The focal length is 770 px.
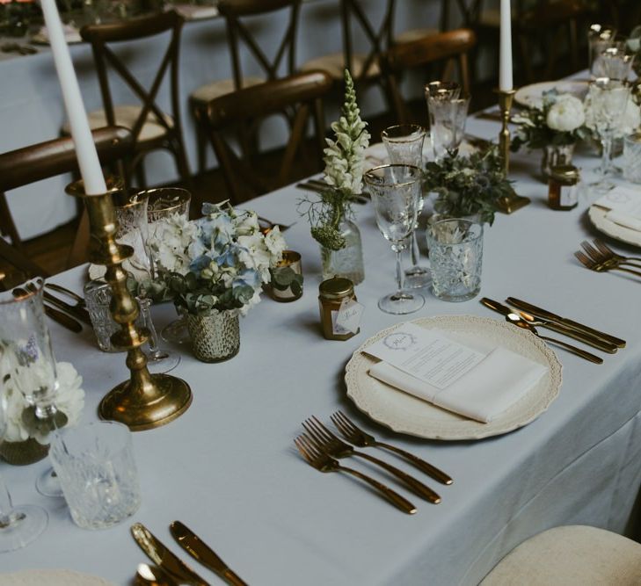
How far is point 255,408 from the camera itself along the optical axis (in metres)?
1.05

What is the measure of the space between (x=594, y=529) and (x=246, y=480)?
20.3 inches

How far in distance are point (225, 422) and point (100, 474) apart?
203 mm

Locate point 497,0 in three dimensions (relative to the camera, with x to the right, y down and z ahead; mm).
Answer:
(1149, -1904, 5039)

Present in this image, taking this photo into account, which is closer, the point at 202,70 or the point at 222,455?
the point at 222,455

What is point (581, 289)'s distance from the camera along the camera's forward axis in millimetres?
1260

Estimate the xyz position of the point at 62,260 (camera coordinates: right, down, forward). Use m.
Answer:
(-1.07, -0.14, 3.23)

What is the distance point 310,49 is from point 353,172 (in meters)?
3.10

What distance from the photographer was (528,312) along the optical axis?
1201 mm

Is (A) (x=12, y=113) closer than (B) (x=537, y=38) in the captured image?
Yes

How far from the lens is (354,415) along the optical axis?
1017mm

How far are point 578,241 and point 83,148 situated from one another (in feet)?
3.04

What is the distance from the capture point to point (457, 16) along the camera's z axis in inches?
191

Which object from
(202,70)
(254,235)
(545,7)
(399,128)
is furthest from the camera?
(202,70)

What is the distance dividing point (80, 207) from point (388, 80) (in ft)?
5.66

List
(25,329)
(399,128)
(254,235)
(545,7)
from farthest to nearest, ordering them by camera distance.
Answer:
(545,7), (399,128), (254,235), (25,329)

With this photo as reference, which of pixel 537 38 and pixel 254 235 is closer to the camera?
pixel 254 235

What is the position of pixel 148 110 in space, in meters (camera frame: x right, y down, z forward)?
(-0.73, -0.78, 3.29)

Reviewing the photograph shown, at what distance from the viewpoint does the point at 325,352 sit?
1164 millimetres

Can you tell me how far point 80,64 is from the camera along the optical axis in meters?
3.33

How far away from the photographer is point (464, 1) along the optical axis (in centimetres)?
478

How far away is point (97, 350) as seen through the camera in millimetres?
1248

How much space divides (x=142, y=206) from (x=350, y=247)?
37 centimetres
